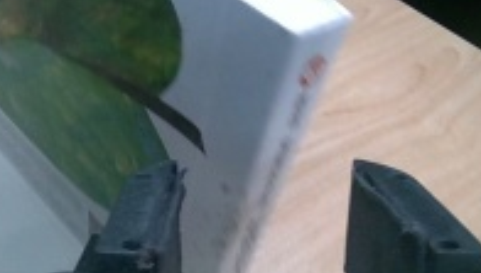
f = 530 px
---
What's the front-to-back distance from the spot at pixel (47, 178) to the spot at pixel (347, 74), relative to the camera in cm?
13.0 centimeters
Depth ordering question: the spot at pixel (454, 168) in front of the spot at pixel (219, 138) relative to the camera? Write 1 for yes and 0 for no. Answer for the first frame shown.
0
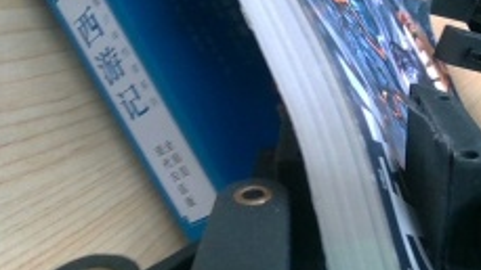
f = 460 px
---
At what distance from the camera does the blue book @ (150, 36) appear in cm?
14.3 centimeters
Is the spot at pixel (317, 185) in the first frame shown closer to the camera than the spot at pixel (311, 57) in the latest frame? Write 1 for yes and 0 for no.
0
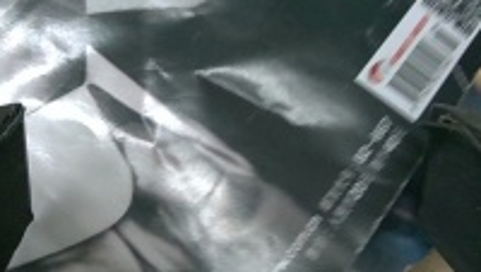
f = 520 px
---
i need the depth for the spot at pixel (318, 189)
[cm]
9.5 centimeters
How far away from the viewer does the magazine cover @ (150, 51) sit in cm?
11.3 centimeters
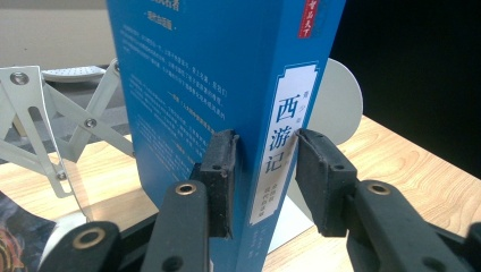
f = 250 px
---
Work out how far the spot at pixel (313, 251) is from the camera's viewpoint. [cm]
24.9 centimeters
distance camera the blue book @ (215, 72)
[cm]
9.2 centimeters
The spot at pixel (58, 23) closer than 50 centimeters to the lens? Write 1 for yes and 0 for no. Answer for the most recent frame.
0
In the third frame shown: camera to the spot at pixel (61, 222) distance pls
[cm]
9.8 centimeters
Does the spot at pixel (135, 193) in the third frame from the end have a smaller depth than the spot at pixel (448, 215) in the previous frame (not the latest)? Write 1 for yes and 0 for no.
0
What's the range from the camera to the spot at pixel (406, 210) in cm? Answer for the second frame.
8.0 centimeters
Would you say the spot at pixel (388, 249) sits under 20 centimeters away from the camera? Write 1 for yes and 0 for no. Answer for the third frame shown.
1
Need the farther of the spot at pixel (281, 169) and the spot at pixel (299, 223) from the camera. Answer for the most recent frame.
the spot at pixel (299, 223)
